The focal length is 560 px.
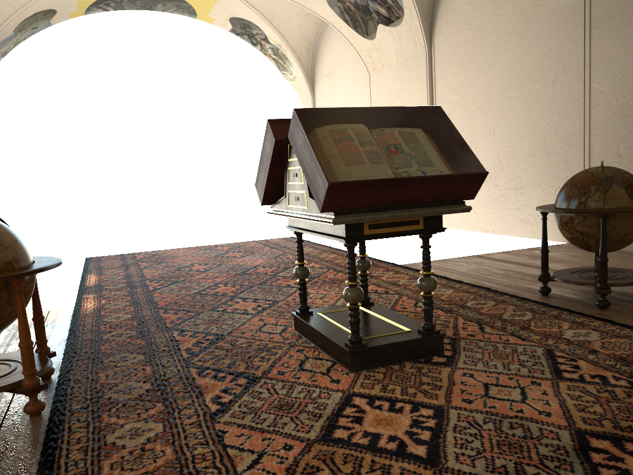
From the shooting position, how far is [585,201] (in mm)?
5607

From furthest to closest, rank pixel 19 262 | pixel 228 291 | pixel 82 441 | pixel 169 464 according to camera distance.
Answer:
pixel 228 291
pixel 19 262
pixel 82 441
pixel 169 464

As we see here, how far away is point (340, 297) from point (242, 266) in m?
3.18

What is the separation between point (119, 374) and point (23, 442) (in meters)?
1.08

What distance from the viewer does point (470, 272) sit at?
7785 mm

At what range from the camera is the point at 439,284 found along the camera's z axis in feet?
23.2

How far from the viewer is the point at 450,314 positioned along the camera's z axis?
5.60 metres

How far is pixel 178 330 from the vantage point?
5.61m

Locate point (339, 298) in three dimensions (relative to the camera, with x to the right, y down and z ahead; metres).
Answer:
(0.27, 0.72, 6.56)

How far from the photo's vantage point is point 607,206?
5493mm

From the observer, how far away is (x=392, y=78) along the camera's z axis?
15.1 metres

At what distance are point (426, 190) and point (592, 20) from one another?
688cm

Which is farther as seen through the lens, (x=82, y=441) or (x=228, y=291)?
(x=228, y=291)

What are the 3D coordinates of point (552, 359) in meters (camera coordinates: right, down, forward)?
(1.74, 0.91, 4.14)

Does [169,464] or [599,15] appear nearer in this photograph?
[169,464]

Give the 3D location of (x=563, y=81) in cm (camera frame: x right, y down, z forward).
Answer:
(425, -268, 973)

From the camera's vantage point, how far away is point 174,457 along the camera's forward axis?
119 inches

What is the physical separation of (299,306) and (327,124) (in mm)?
1889

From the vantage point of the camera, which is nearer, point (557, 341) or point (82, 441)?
point (82, 441)

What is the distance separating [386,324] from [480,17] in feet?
29.9

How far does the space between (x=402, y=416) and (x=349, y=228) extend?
1350 mm

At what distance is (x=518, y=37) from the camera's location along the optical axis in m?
10.7

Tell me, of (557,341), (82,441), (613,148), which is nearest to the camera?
(82,441)
